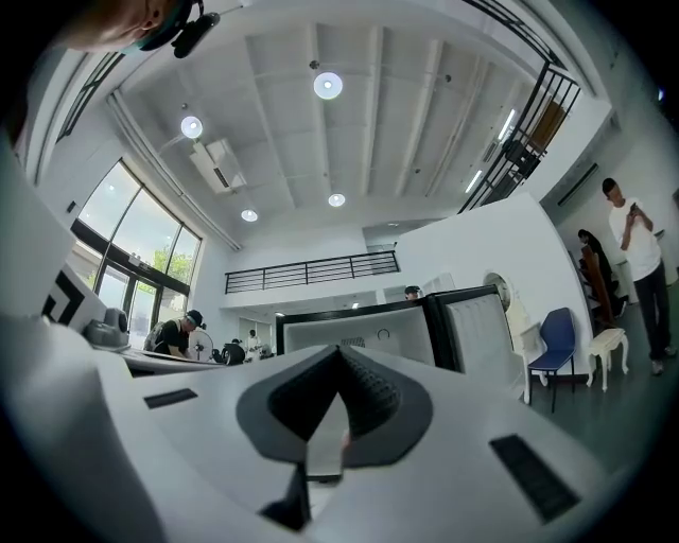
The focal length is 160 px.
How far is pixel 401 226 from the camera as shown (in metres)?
5.606

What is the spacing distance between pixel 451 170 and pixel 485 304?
6.497 m

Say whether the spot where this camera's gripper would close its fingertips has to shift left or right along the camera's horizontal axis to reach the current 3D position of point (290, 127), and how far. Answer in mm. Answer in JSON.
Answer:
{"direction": "left", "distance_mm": 1254}

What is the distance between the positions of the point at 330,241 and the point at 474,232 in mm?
4152

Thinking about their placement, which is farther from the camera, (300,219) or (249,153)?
(300,219)

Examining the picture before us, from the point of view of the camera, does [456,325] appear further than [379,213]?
No

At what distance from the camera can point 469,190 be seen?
16.223ft

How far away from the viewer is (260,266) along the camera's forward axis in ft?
16.913

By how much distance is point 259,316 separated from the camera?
5452 mm

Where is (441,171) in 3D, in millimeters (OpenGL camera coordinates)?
(3547, 3386, -4506)

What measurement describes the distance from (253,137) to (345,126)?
7.986 feet

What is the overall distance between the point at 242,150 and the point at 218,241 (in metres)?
3.158

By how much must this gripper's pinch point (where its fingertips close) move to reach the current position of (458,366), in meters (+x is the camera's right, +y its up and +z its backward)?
(0.294, -0.184, -0.191)

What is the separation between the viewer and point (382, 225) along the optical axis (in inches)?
218.33

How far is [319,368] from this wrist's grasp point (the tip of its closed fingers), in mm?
25

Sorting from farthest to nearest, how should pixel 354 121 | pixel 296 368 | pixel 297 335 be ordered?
pixel 354 121 → pixel 297 335 → pixel 296 368

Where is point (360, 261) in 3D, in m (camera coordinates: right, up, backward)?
(0.646, 0.224, -5.054)

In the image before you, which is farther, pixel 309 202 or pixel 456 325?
pixel 309 202

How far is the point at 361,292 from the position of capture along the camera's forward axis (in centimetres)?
458.4

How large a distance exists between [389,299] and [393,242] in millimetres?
2062

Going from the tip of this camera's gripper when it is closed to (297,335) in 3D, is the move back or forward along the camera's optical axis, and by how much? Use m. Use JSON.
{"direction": "forward", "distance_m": 0.313}

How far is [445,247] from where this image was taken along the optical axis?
265.5 centimetres

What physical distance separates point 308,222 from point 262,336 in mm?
4579

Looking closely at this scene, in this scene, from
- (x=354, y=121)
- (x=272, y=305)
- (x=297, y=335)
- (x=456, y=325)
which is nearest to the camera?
(x=456, y=325)

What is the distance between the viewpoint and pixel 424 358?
0.376 m

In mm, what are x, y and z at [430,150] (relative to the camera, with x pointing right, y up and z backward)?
(2849, 3743, -3967)

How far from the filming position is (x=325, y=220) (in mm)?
5664
